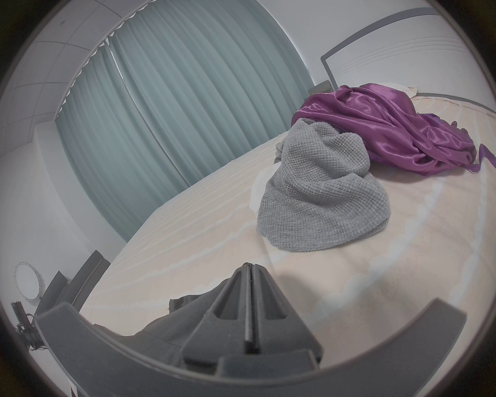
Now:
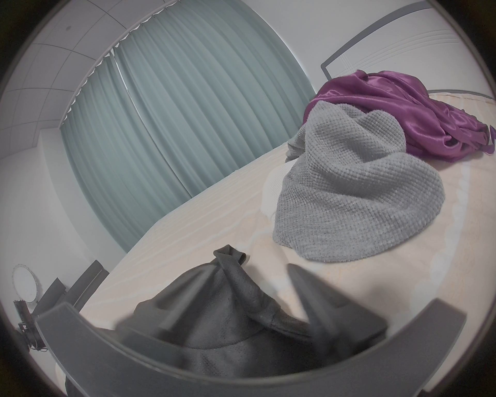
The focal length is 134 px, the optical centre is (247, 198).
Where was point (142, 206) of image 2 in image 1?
[141, 195]
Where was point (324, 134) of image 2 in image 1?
[295, 154]
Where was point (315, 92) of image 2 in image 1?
[314, 84]
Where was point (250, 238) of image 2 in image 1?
[239, 229]
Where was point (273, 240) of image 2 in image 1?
[256, 231]
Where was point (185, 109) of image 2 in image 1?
[182, 99]
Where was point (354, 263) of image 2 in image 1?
[310, 254]
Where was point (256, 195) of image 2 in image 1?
[247, 190]
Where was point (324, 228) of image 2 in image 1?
[289, 226]
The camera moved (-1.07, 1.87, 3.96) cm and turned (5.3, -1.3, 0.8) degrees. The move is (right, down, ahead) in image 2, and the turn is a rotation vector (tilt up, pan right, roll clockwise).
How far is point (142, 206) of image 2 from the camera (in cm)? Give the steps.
Match in image 1: (141, 195)
Lens distortion: too large to triangulate
Estimated depth ~ 138.7 cm
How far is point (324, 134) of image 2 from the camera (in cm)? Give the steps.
Match in image 1: (295, 154)
Lens distortion: too large to triangulate
Estimated depth ~ 9.7 cm
